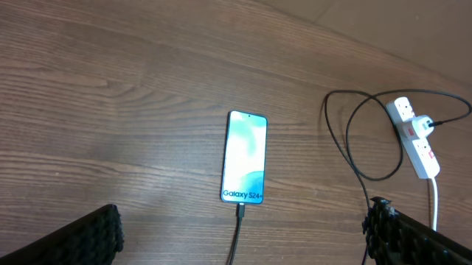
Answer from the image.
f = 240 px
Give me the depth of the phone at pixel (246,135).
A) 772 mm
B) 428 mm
B
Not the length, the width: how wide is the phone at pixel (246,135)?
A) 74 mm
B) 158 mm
A
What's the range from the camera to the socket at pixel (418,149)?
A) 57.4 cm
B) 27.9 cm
A
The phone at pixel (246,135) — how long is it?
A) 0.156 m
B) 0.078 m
A
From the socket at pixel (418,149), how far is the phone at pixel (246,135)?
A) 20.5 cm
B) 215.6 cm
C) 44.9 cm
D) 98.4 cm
C
